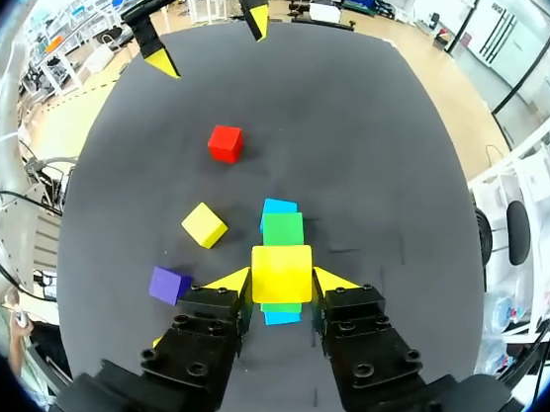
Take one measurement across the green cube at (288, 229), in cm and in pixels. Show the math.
Real size ≈ 3.0 cm
Edge pixels: (263, 229), (303, 229)
Apparent size = 303 − 263 = 40 px
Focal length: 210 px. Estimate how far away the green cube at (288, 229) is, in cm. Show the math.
Distance from the camera = focal length × real size ÷ apparent size = 210 × 3.0 ÷ 40 = 15.8 cm
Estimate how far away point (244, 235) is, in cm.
20.9
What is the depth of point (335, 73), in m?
0.323
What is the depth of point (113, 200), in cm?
20.4
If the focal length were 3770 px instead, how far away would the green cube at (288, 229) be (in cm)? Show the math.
Distance from the camera = focal length × real size ÷ apparent size = 3770 × 3.0 ÷ 40 = 282.8 cm
